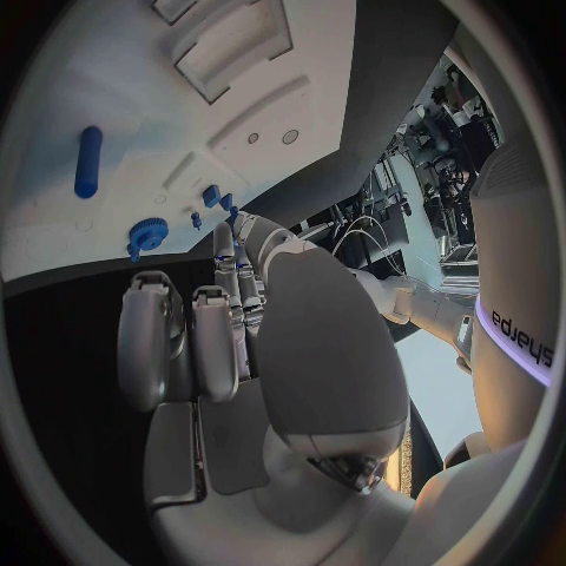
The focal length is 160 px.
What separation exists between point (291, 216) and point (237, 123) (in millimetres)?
422

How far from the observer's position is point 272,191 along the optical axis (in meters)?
0.304

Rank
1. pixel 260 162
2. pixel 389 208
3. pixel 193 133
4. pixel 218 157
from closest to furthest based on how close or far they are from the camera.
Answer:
pixel 193 133, pixel 218 157, pixel 260 162, pixel 389 208

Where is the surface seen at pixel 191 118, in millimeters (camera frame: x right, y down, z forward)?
(-73, -111, 94)

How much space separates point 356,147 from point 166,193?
0.341 metres

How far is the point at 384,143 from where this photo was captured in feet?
0.846

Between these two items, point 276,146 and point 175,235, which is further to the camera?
point 175,235

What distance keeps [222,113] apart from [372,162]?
0.410 metres

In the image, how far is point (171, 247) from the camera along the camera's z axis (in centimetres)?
29.0

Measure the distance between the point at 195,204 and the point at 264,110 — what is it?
148mm

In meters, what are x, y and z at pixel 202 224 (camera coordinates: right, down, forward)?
(-0.146, -0.090, 0.277)

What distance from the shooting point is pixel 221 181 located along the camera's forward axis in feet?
0.616

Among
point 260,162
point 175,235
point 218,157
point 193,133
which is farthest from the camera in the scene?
point 175,235

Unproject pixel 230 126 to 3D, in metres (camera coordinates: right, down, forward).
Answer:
(-0.046, -0.121, 0.121)

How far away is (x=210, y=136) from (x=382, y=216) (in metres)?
1.605

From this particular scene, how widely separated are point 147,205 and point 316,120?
22.8 cm

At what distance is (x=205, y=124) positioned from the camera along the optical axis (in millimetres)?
108

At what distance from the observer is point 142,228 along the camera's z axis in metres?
0.164

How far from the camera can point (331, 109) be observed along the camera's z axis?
144 mm

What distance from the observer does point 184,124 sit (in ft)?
0.313

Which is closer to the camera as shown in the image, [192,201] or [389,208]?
[192,201]

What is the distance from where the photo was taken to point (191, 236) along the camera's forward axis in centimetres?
30.1
